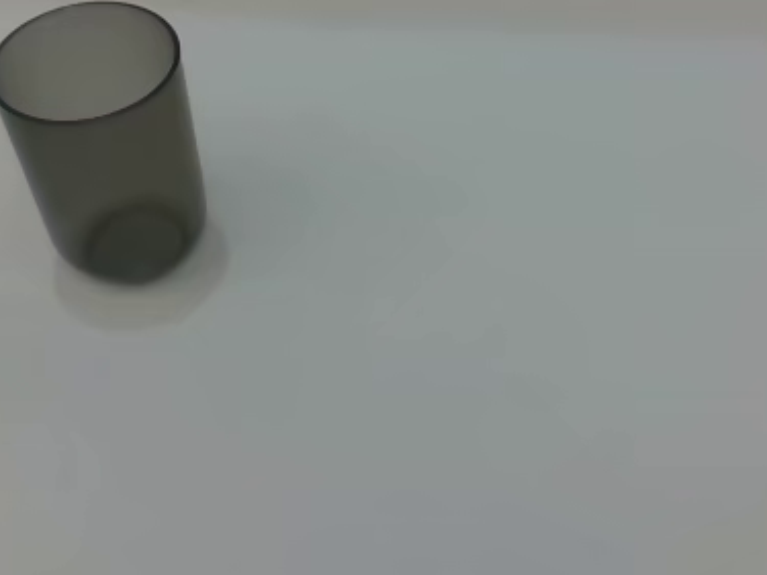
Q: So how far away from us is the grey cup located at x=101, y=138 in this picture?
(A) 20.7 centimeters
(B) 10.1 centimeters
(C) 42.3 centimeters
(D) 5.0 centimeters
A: C
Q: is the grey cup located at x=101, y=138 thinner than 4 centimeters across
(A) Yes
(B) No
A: B
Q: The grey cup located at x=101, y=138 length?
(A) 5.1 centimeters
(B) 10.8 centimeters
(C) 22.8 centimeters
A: B
